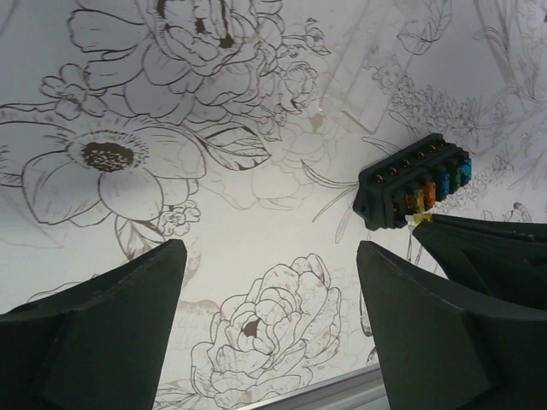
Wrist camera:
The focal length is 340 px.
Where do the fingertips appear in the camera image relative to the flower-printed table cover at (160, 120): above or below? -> below
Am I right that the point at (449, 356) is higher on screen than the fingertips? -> no
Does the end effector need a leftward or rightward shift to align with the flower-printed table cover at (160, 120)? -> left
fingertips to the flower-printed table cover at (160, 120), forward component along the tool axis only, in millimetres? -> approx. 63 mm
